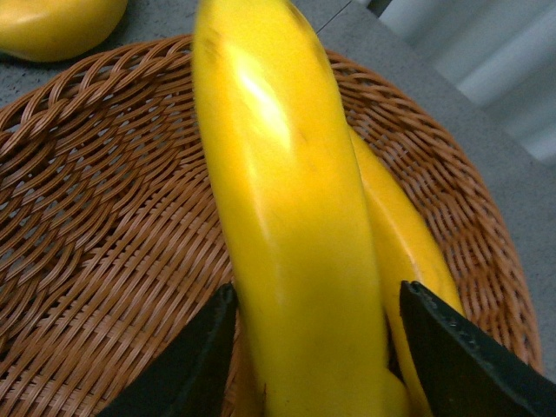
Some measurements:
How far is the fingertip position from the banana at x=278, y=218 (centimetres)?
2.8 cm

